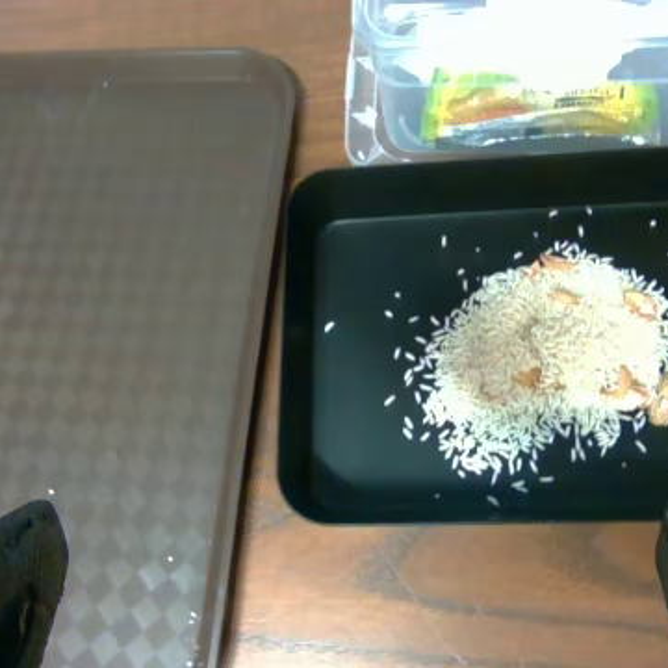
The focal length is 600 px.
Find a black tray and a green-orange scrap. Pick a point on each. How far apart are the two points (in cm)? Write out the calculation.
Black tray: pixel (373, 260), depth ≈ 35.1 cm
Green-orange scrap: pixel (537, 108), depth ≈ 33.9 cm
Difference in the image plane ≈ 12.5 cm
Depth difference = 35.1 - 33.9 = 1.2 cm
Straight-line distance = sqrt(difference in the image plane^2 + depth difference^2) = sqrt(12.5^2 + 1.2^2) = 12.6 cm
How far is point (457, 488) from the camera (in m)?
0.304
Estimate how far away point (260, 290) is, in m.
0.351
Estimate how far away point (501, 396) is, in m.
0.313
